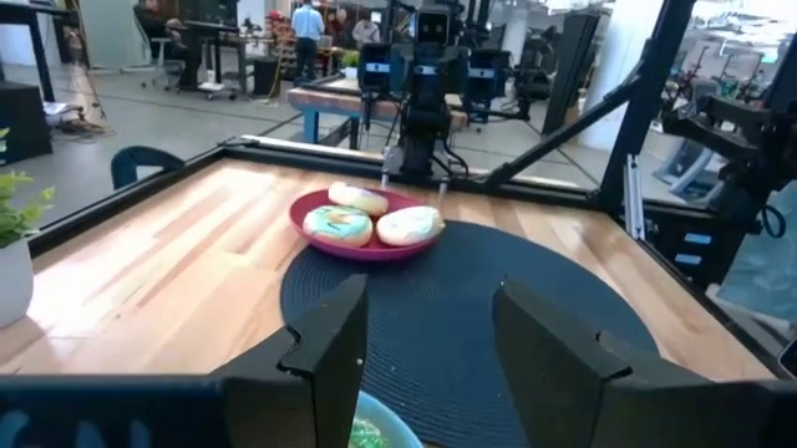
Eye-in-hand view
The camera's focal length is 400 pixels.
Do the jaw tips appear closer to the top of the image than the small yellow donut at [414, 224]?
no
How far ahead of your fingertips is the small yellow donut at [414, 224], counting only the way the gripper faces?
14.7 inches
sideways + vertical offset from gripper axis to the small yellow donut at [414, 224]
right by 0.2 inches and down by 4.4 inches
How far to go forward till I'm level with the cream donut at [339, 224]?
14.5 inches
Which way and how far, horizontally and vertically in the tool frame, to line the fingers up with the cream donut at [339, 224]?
left by 3.4 inches and down by 4.3 inches
